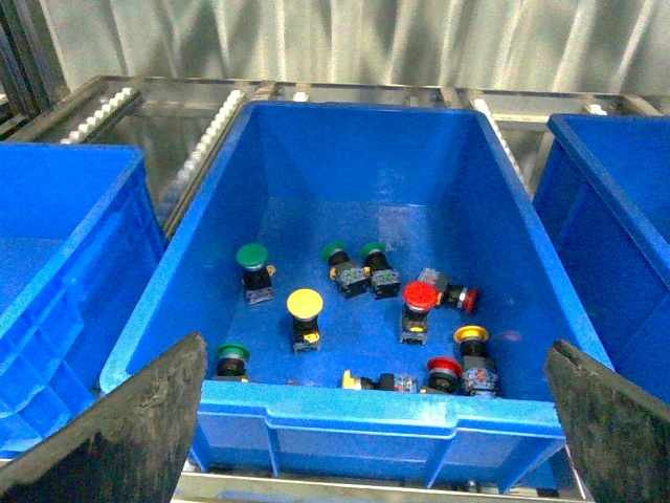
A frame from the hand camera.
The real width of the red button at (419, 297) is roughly 4.0 cm.
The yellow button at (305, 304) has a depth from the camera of 46.9 cm.
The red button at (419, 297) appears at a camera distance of 47.5 cm.
